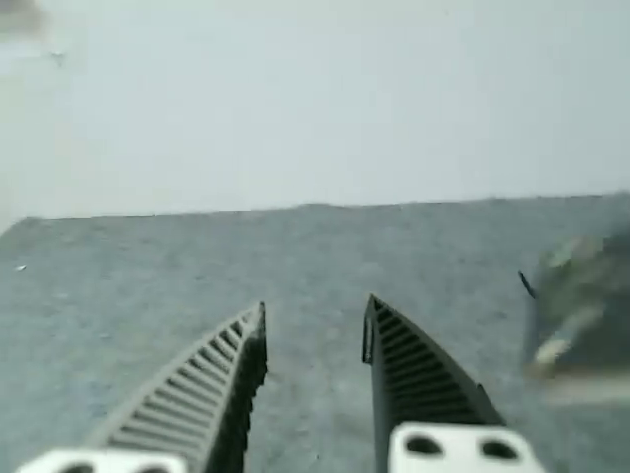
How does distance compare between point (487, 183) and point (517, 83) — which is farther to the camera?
point (487, 183)

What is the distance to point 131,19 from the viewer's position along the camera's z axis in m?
0.41

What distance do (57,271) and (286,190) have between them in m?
0.25

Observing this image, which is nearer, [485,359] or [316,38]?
[485,359]

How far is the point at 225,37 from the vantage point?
1.335 feet

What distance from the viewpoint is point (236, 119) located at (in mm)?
448

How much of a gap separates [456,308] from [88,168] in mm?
416

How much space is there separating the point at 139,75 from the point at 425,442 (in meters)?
0.45

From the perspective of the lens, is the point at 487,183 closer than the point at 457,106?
No

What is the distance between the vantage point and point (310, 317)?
346 mm

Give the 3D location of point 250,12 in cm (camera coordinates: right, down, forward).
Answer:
(-5.6, -19.4, 39.2)

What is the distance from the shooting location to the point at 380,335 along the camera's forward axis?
0.11 metres

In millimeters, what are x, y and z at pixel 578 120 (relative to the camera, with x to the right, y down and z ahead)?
(234, -103, 402)

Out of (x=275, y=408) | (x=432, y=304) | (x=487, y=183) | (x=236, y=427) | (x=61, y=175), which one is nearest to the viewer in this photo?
(x=236, y=427)

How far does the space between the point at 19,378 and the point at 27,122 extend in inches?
11.18

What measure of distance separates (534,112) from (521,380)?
0.25m

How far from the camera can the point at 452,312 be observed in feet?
1.08

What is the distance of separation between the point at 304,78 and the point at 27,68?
0.28 meters

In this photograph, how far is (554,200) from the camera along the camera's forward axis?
0.43 meters

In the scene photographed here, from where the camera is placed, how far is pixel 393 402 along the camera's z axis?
9.2cm

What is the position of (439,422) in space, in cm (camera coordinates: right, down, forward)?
(2.3, 3.5, 8.5)

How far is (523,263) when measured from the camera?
1.187 ft

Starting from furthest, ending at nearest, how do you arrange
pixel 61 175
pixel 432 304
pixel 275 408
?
pixel 61 175 → pixel 432 304 → pixel 275 408
